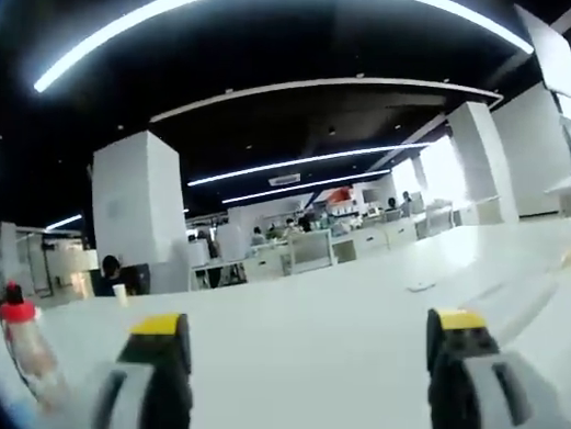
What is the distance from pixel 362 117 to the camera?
3.78 meters

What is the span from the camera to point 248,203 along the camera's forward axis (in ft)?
16.69

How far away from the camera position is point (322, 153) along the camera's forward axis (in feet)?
16.25

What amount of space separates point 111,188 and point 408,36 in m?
4.24

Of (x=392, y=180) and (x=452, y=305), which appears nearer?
(x=452, y=305)

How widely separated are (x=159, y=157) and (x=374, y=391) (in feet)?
11.14

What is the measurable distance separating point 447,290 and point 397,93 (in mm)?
3787

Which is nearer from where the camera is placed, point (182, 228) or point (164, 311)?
point (164, 311)

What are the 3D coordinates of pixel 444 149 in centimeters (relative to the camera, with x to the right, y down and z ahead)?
(374.9, -153.4, 439.6)

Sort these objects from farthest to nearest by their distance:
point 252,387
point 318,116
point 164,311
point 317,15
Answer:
point 318,116, point 317,15, point 164,311, point 252,387

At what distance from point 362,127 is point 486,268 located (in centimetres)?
430.2

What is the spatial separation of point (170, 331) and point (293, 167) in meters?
5.12

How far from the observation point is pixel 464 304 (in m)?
0.30

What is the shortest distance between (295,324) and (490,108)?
20.087 feet

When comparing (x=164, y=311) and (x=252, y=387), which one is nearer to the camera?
(x=252, y=387)

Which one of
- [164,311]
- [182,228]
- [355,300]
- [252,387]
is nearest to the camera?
[252,387]

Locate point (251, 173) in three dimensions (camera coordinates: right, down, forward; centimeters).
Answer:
(-76.1, -89.4, 505.5)

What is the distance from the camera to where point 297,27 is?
5.770 ft

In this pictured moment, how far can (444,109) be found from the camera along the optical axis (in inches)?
143.87

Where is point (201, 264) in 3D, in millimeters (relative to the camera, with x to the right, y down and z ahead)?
(-972, 576, 2490)

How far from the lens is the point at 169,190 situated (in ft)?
9.90

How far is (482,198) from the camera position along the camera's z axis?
11.036ft

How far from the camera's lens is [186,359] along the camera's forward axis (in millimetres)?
77
